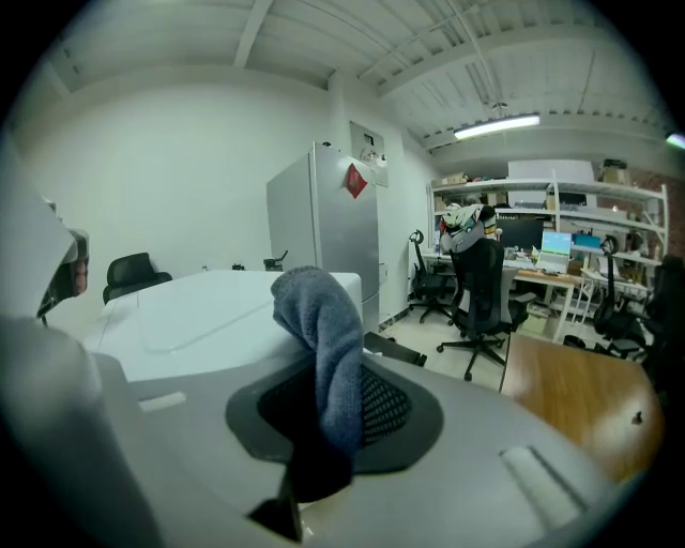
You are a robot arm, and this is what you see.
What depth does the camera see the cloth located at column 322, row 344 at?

About 3.3 in

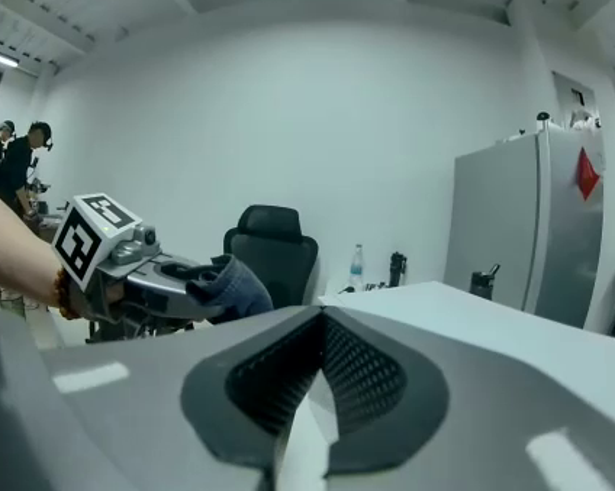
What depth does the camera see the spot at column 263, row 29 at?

About 42.2 in

